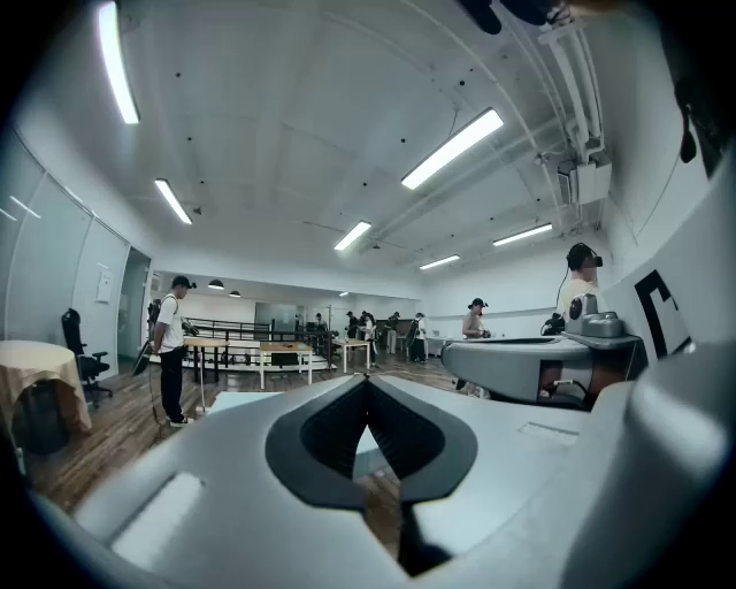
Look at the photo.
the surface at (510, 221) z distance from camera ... 3.04 m
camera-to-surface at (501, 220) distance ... 3.06 m
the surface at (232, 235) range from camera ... 3.52 m
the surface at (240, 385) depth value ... 2.48 m
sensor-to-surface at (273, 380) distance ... 3.05 m
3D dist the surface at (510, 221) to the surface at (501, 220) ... 0.22 m
